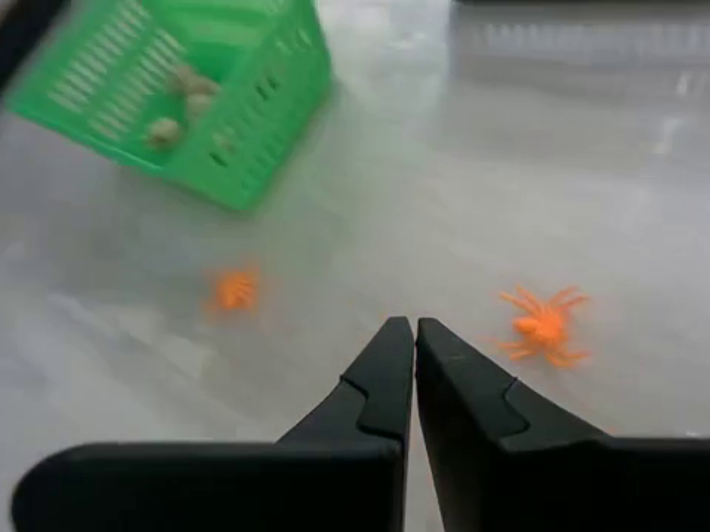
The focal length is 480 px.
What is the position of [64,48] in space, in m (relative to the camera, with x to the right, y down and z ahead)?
(-0.162, -0.122, 0.274)

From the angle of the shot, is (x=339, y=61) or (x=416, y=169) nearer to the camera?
(x=416, y=169)

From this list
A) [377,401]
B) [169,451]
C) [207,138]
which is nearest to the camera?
[169,451]

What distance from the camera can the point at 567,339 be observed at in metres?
0.156

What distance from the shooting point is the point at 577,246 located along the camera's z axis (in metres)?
0.167

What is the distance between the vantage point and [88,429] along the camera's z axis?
0.227 meters

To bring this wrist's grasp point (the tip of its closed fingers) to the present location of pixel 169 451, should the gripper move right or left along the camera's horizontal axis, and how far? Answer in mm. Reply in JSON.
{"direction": "left", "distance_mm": 29}

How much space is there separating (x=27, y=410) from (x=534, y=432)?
0.890ft

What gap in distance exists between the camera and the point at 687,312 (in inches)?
5.71

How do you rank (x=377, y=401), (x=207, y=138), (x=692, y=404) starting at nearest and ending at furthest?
(x=377, y=401), (x=692, y=404), (x=207, y=138)

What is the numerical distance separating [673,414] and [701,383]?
0.012 m

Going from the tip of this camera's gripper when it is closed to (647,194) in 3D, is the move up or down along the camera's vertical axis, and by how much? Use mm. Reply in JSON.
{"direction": "up", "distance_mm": 43}

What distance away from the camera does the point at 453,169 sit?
0.662 ft

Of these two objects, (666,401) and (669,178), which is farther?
(669,178)

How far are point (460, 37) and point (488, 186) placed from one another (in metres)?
0.088

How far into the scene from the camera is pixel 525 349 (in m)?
0.161

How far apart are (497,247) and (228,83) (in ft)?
0.415

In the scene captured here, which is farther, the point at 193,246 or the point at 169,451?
the point at 193,246

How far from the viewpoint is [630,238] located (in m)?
0.161

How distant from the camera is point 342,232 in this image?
21.2cm

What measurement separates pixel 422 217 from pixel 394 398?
0.137 m

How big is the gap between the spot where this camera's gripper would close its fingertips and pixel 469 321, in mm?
69

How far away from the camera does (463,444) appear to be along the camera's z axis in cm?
7.1

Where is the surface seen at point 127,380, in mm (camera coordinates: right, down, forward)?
(-106, 53, 229)

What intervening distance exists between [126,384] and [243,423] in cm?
7.1

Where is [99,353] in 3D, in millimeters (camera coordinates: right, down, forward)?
(-126, 44, 244)

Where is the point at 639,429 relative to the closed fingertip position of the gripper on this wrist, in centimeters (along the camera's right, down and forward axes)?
(6.9, 3.1, 3.0)
